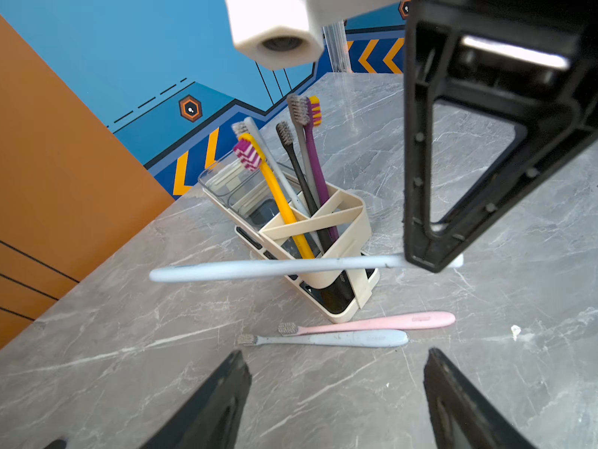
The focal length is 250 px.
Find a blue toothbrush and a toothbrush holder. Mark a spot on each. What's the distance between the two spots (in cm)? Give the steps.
Blue toothbrush: pixel (335, 339), depth ≈ 26.0 cm
Toothbrush holder: pixel (357, 229), depth ≈ 21.5 cm
Difference across the image ≈ 11.0 cm
Depth difference = 26.0 - 21.5 = 4.5 cm
Total distance = sqrt(difference across the image^2 + depth difference^2) = sqrt(11.0^2 + 4.5^2) = 11.9 cm
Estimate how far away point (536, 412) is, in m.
0.20
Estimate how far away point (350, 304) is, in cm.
26.9
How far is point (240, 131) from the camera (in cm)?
19.5
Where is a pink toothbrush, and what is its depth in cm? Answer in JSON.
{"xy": [373, 323], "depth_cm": 26.3}
